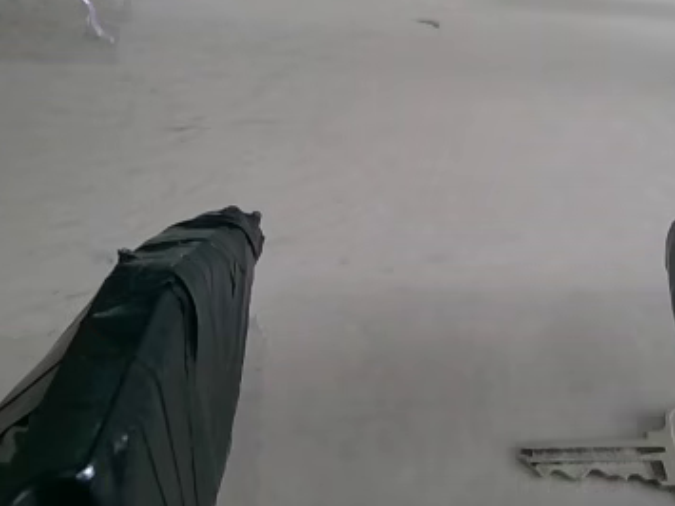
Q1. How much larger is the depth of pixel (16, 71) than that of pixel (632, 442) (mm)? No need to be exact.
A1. Approximately 59 mm

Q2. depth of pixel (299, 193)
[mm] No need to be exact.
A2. Approximately 186 mm

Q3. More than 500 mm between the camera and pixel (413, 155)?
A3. Nope

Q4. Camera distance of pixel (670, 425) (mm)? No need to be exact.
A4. Approximately 150 mm

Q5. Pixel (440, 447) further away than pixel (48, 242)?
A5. Nope

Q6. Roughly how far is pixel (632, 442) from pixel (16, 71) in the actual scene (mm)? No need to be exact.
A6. Approximately 180 mm

